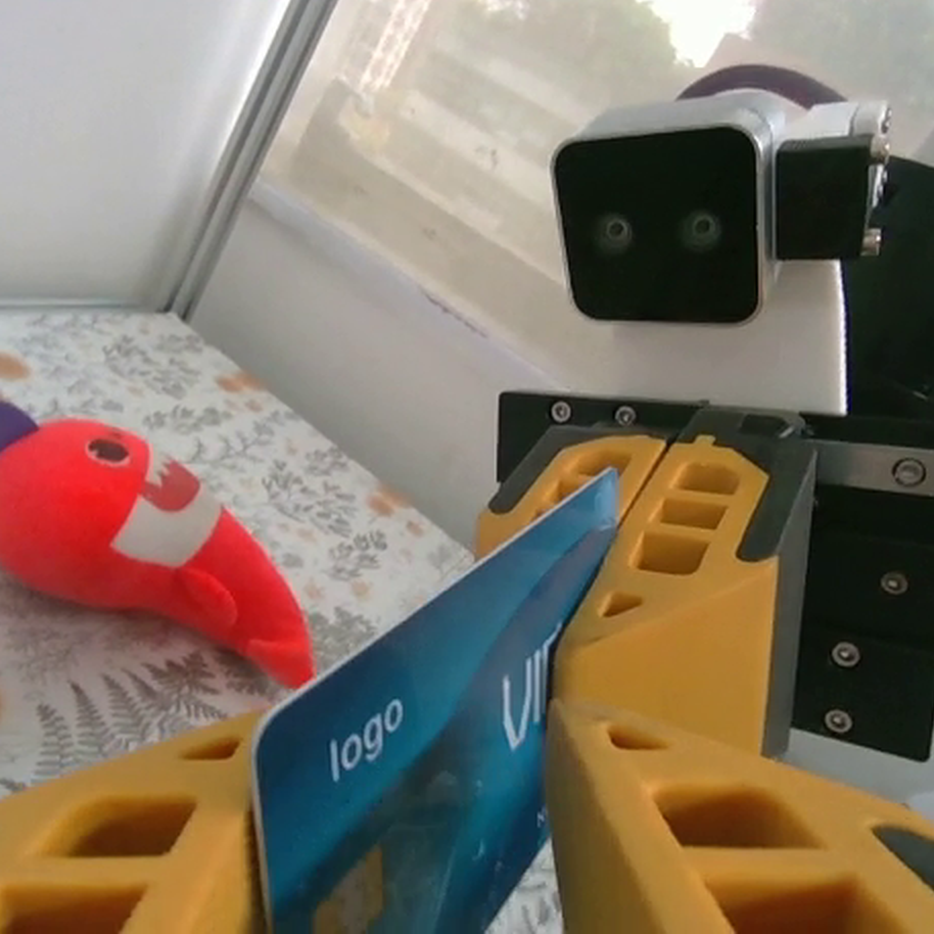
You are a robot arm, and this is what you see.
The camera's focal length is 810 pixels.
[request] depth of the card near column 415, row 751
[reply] 84 millimetres
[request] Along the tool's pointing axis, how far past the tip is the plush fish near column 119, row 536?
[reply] 276 millimetres
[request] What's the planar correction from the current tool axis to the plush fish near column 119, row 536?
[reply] left: 150 millimetres; down: 144 millimetres
